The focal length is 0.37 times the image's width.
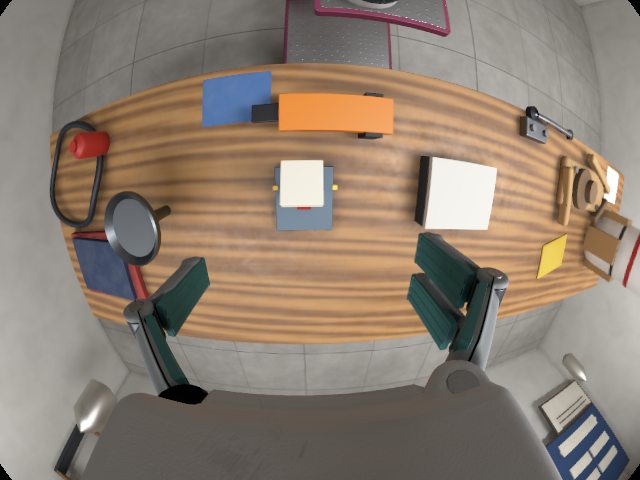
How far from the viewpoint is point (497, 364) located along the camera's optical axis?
225.8 cm

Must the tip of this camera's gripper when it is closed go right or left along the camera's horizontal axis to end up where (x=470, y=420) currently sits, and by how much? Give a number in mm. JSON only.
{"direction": "right", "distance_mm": 30}

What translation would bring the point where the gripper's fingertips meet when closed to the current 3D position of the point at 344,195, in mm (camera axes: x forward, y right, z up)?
(454, 67, 129)

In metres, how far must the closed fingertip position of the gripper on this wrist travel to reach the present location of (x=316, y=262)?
0.521

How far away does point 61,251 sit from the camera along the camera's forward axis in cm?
128.6

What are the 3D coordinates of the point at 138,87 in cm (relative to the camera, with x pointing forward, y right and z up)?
(102.2, -123.7, 103.9)

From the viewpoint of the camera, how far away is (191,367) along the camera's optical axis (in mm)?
1943

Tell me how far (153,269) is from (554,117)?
9.749 feet

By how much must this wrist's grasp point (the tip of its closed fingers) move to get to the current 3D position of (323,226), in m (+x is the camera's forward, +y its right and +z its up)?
(0.459, 0.014, 0.051)

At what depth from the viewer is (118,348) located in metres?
1.889

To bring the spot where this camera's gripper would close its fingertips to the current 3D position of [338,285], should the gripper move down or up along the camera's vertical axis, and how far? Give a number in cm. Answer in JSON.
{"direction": "down", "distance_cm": 11.6}

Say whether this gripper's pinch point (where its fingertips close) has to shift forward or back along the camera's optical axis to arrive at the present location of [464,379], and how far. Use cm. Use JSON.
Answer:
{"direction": "back", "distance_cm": 9.3}

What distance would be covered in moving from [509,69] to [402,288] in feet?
6.290

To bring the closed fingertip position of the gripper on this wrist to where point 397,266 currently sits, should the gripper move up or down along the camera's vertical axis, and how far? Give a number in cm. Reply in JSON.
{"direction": "down", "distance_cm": 6.1}

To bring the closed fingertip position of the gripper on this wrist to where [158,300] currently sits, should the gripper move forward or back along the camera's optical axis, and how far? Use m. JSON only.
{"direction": "back", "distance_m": 0.045}

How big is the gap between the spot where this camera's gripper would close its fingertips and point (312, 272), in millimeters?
536

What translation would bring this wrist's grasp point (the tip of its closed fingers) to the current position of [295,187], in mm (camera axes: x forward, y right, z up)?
(261, -36, 106)

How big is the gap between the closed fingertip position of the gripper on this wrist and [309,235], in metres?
0.491

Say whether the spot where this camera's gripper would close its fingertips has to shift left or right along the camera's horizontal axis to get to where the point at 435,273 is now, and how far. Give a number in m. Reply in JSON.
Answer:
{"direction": "right", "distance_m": 0.062}

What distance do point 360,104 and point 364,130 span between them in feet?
0.187
